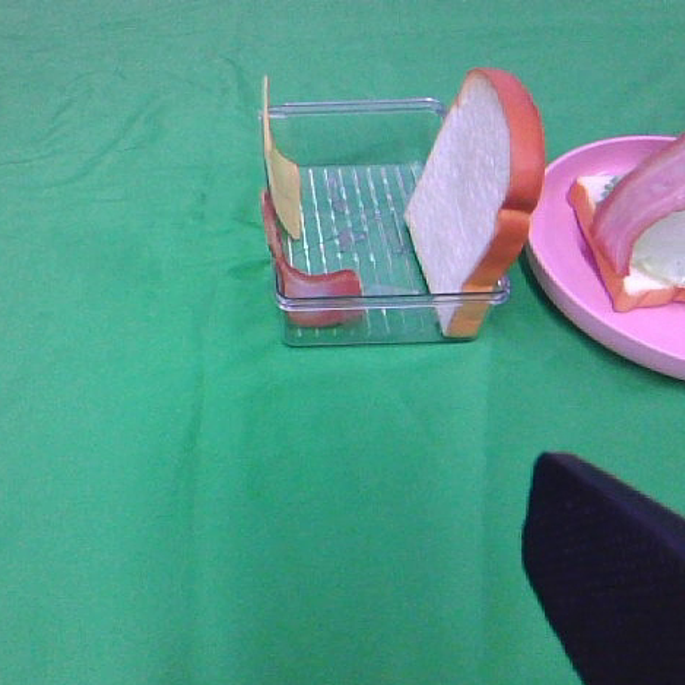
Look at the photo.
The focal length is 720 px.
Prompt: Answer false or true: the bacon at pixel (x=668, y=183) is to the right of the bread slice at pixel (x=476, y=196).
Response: true

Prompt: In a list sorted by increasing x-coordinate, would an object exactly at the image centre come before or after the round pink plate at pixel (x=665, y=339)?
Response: before

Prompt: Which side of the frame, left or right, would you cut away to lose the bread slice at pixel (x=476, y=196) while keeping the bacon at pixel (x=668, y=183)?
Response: left

